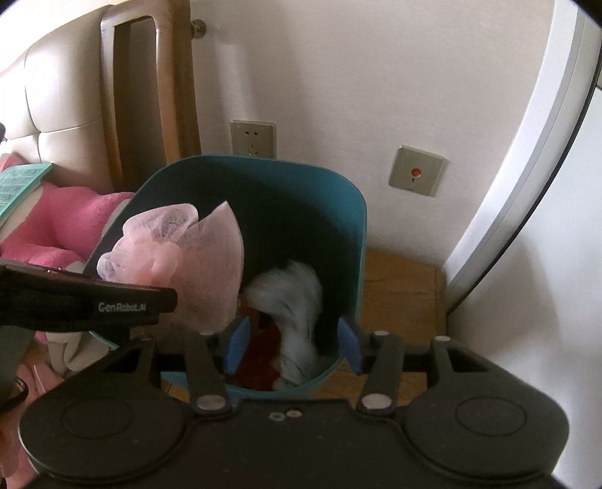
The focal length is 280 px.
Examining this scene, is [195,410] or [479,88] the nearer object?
[195,410]

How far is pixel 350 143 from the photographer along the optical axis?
16.38 inches

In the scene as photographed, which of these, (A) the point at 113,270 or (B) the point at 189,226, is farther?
(B) the point at 189,226

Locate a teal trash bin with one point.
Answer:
(349, 233)

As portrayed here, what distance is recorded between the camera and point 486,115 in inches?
11.89

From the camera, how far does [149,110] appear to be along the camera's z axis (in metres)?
0.361

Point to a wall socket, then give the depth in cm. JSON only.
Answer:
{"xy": [253, 138], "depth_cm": 44.9}

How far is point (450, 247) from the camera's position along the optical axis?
0.514m

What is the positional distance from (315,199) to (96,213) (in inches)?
13.67

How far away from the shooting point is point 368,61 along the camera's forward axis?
30.4 centimetres

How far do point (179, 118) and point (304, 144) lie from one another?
21.1cm

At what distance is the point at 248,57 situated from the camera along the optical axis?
1.094 ft

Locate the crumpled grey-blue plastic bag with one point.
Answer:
(297, 301)

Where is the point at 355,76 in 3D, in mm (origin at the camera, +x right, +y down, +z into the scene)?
(88, -267, 328)

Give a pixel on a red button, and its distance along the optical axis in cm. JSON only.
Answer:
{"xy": [415, 171], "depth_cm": 42.0}

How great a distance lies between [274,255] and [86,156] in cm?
40.4

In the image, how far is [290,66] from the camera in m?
0.336

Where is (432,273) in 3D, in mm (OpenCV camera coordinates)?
(294, 32, 529)

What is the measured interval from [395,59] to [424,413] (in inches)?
16.31

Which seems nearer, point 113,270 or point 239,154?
point 113,270

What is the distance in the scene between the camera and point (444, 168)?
398 millimetres
